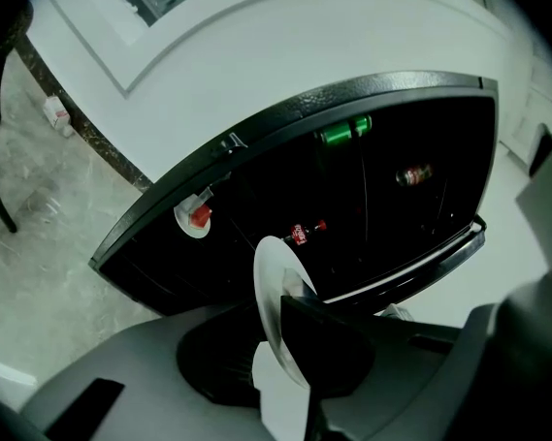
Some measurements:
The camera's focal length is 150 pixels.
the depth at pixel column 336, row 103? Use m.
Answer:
around 0.102 m
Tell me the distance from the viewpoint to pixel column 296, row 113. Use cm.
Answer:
around 10.7 cm
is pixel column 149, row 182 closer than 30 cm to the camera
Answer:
no
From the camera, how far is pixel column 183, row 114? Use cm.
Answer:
around 32.4 cm
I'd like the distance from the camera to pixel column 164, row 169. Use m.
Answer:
around 0.428 m
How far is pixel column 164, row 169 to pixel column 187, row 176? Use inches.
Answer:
around 17.8 in
